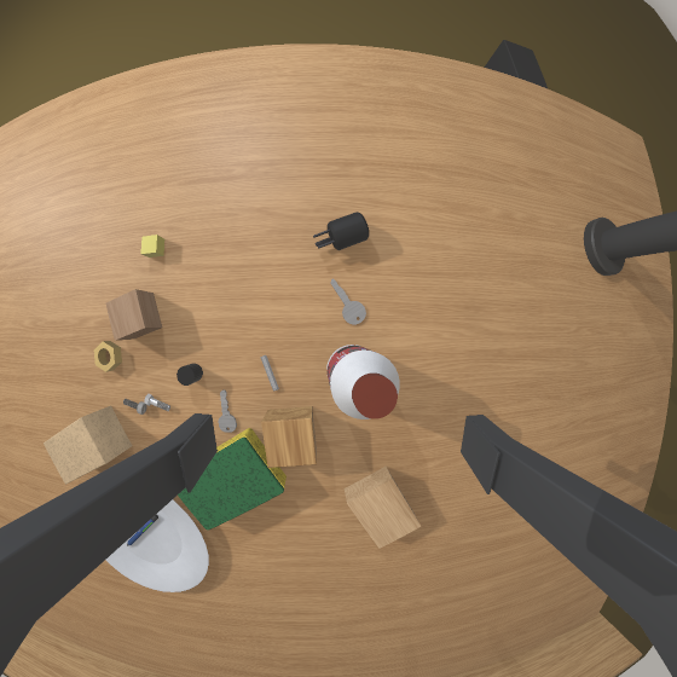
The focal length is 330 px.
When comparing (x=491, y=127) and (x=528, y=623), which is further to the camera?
(x=528, y=623)

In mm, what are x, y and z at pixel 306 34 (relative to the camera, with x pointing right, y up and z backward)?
(-131, 1243, -929)

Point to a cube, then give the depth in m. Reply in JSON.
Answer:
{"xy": [289, 437], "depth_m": 0.308}

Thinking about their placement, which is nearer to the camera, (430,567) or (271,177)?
(271,177)

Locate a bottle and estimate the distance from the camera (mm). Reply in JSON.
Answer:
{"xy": [368, 388], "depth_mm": 215}

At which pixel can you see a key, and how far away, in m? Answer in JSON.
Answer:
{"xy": [349, 306], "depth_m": 0.354}

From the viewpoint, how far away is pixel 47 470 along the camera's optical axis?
333mm

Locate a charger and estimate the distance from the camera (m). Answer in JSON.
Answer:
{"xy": [345, 231], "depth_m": 0.319}

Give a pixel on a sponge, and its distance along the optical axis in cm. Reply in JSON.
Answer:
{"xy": [233, 481], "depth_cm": 31.6}

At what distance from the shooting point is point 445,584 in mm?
381

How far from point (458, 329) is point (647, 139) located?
220.1 cm

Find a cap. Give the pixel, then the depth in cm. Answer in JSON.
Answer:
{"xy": [189, 374], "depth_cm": 31.9}

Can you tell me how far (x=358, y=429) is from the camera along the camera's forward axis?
0.363 meters

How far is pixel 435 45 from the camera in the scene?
0.967 m

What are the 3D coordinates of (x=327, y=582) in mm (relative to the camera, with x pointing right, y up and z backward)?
(-16, -338, -368)

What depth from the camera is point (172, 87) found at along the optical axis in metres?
0.329

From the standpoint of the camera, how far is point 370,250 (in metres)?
0.357

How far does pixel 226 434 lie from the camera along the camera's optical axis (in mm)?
352

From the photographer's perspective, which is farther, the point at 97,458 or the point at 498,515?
the point at 498,515

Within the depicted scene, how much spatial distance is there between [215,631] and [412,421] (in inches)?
18.98

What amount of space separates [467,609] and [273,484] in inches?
16.57

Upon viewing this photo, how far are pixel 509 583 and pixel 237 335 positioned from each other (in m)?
0.579

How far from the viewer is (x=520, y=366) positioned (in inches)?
14.77
